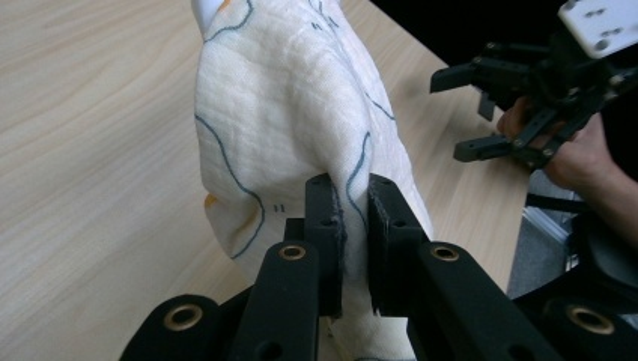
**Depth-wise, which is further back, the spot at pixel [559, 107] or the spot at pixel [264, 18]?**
spot at pixel [559, 107]

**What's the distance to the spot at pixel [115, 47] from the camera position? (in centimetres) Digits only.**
24.8

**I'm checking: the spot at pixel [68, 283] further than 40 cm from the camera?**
no

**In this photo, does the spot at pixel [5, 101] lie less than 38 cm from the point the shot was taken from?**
yes

